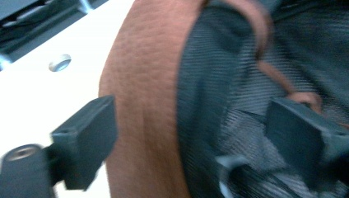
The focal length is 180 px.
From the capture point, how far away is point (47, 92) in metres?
0.306

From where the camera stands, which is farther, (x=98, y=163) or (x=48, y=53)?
(x=48, y=53)

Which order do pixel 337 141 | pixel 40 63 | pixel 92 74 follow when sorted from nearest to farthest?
pixel 337 141 → pixel 92 74 → pixel 40 63

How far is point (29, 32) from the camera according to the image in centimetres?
150.4

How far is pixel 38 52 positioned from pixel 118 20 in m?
0.181

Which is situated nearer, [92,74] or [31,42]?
[92,74]

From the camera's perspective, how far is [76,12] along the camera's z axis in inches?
62.68

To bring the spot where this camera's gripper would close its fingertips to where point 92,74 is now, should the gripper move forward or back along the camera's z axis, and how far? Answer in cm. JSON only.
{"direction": "forward", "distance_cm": 20.3}

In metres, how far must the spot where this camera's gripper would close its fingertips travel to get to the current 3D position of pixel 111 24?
0.361

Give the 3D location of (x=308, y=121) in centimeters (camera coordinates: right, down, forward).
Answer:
(5.2, 0.9, 6.9)

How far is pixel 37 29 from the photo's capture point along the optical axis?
1.515m

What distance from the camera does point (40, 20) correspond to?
157.7 centimetres

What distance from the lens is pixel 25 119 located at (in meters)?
0.281

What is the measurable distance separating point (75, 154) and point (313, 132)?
87mm

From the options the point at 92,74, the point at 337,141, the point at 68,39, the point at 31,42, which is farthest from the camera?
the point at 31,42

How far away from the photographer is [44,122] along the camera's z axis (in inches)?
10.77

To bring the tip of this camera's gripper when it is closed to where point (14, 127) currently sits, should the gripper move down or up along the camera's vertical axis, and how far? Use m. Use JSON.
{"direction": "down", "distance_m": 0.036}

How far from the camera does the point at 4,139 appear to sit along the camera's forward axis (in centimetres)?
26.7

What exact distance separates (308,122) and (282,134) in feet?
0.052

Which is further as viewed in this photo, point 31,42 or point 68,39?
point 31,42

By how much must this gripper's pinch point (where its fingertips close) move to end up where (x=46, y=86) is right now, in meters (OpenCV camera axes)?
(-0.236, -0.029, 0.201)

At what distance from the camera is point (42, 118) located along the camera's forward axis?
27.9 cm

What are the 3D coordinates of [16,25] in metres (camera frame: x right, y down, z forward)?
(-1.403, -0.658, 1.580)

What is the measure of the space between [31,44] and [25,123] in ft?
5.004

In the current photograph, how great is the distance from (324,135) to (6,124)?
1.274 feet

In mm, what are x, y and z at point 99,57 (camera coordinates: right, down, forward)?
(-144, -80, 340)

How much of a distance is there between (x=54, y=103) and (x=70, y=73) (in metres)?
0.065
